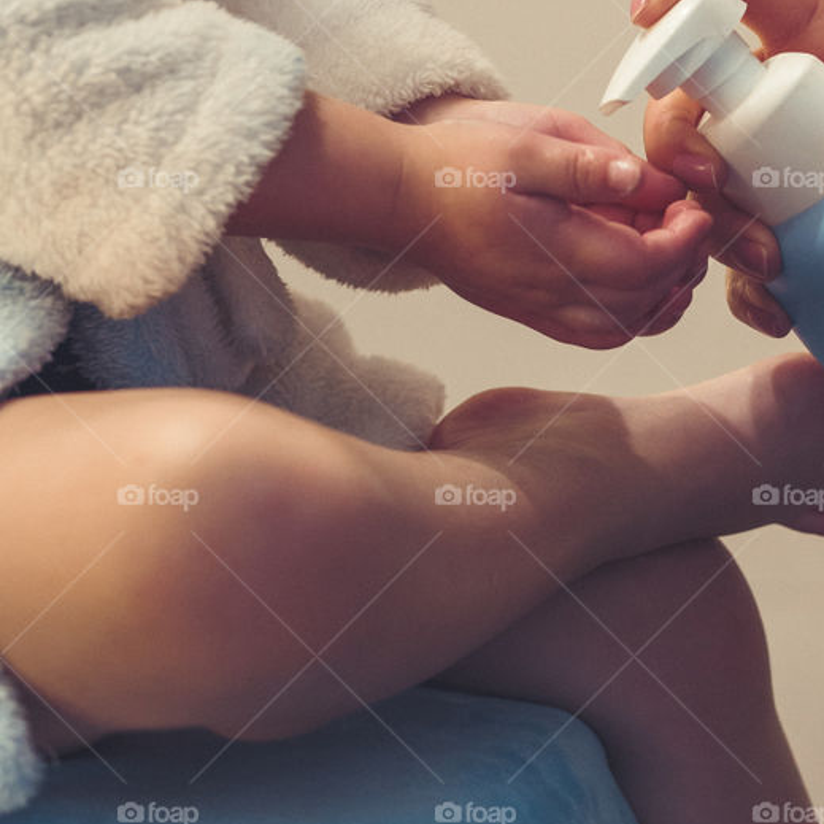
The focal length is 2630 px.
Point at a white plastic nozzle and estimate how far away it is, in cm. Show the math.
Position in the image: (689, 54)
Edges: (602, 97), (737, 34)
Apparent span = sqrt((737 - 602)^2 + (97 - 34)^2) = 149 px
Actual span: about 4.3 cm
Distance from the camera = focal length * actual span / apparent span = 2630 * 4.3 / 149 = 75.9 cm
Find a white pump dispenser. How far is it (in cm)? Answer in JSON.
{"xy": [743, 100], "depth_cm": 76.5}
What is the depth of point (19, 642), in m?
0.699
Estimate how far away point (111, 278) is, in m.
0.722
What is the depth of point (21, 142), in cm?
71.5
